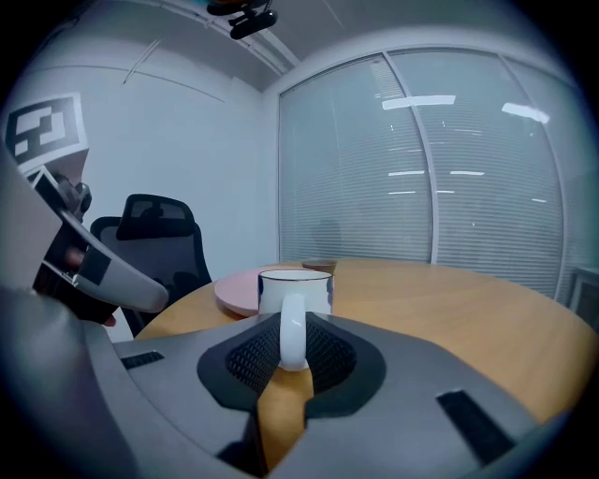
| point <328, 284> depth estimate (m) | 0.12 |
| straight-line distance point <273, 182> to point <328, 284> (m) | 1.16 |
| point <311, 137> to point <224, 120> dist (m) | 0.79 |
